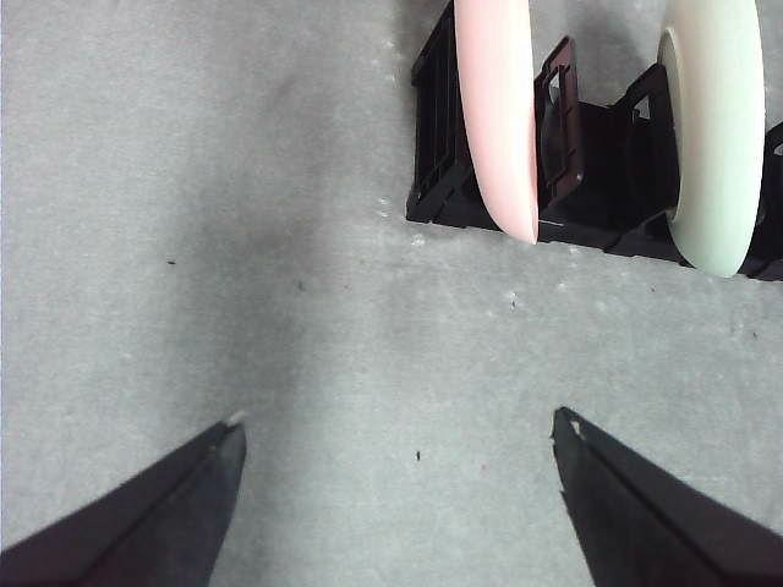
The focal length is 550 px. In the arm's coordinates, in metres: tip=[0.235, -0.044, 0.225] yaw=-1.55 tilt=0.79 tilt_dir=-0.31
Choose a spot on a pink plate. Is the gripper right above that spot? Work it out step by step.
Pink plate: pixel (496, 115)
Spot straight below the gripper: (288, 480)
Offset right in the image ≈ 0.066 m
Offset up in the image ≈ 0.153 m
Image right, in the arm's axes = (cos(yaw), sin(yaw)) = (cos(-1.55), sin(-1.55)) = (0.021, -1.000)
Image up, in the arm's axes = (-sin(yaw), cos(yaw)) = (1.000, 0.021)
Move = offset right · image right + offset up · image up = 0.066 · (0.021, -1.000) + 0.153 · (1.000, 0.021) = (0.154, -0.063) m
Goal = tip + move = (0.235, -0.044) + (0.154, -0.063) = (0.389, -0.107) m
Distance to move = √(0.154² + (-0.063)²) = 0.166 m
Lined up (within 0.02 m)? 0.166 ≥ 0.02, so no
